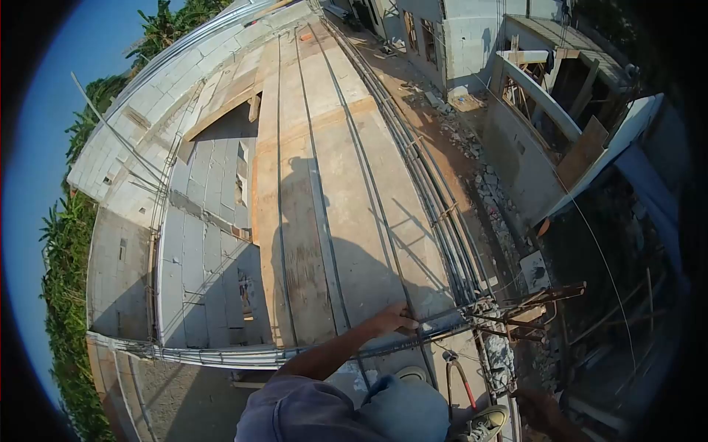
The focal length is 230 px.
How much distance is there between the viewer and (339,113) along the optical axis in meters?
0.941

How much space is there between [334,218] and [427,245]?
0.312 meters

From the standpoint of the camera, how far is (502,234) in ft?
13.418

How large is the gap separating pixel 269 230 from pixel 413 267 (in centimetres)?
53.6

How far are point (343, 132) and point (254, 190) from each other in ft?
1.551

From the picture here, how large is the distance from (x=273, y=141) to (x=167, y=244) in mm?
1057

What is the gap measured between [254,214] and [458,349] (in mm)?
888

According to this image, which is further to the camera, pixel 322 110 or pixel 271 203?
pixel 322 110

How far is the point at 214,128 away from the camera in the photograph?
1.950 meters

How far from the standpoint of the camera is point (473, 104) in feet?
18.114

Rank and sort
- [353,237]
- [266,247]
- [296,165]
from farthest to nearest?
[296,165], [266,247], [353,237]

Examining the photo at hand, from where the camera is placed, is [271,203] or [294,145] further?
[294,145]

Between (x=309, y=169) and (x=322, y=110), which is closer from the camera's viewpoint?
(x=309, y=169)

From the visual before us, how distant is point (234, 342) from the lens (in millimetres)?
1466

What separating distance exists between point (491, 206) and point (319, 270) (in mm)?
5022

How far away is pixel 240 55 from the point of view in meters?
1.995

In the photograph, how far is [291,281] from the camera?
72.8cm

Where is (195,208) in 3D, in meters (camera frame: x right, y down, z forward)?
(-1.291, -0.128, 1.551)

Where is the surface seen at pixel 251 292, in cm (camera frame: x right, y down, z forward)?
(-99.8, 68.9, 203.8)

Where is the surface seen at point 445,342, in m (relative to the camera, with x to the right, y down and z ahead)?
(0.249, 0.316, 0.507)

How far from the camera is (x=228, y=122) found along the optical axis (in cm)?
218.8

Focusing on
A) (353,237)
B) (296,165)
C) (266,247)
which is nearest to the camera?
(353,237)

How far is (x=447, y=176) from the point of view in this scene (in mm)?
4499
